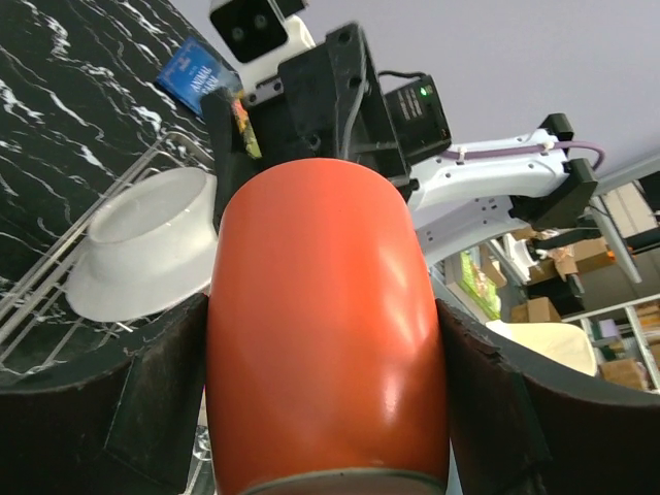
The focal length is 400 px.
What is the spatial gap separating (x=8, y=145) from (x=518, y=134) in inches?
32.59

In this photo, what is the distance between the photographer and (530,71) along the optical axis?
72.3 cm

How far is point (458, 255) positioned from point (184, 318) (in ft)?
3.483

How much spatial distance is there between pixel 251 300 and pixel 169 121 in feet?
1.881

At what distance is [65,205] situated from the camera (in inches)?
17.37

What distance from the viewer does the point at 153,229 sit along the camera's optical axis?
0.319m

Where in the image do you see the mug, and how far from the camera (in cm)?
(325,340), 10.1 cm

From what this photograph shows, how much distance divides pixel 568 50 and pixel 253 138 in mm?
674

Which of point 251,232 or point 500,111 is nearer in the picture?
point 251,232

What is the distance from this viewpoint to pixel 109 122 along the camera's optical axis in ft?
1.714

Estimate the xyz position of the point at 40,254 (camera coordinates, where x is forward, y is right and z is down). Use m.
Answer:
(0.405, -0.296, 0.003)

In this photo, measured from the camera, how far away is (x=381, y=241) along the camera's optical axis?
0.412 feet

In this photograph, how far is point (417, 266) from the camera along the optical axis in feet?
0.431

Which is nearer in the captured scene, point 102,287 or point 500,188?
point 102,287

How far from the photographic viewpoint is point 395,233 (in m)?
0.133

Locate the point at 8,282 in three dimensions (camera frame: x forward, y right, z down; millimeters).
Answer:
(376, -305, 29)

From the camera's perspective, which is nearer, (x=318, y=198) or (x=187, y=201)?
(x=318, y=198)

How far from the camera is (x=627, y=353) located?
342.2 centimetres
